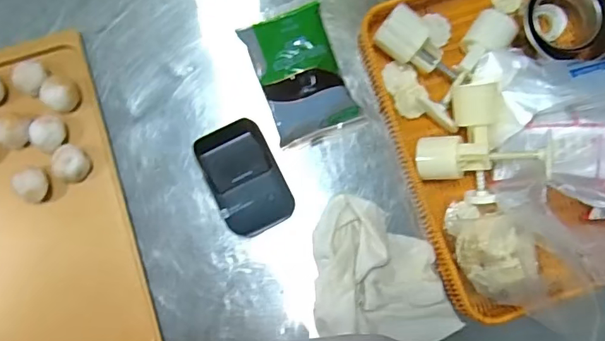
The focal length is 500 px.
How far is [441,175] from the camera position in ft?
1.87

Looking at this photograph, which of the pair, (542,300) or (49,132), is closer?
(542,300)

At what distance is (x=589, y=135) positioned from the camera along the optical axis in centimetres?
53.2

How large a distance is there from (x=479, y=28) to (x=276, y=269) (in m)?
0.38

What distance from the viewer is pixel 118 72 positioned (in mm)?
637

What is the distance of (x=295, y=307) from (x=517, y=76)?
0.37m

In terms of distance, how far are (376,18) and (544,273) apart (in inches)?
13.55

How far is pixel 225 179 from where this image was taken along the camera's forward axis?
0.57m

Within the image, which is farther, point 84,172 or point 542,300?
point 84,172

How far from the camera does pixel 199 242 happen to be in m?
0.61

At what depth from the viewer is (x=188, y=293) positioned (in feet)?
1.99

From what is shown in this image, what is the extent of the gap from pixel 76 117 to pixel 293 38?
0.29m

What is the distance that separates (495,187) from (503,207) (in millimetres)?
42

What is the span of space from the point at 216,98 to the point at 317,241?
8.64 inches

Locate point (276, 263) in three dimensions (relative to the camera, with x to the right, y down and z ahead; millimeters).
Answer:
(-32, 114, 609)

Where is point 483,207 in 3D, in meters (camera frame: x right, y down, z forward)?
(0.218, 0.045, 0.596)

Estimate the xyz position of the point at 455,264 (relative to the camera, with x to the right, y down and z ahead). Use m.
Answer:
(0.171, 0.106, 0.555)

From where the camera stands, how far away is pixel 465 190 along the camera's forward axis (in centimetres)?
60.4

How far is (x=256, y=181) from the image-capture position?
576mm

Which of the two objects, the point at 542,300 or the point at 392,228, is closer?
the point at 542,300

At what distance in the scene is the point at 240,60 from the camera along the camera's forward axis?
62.8cm
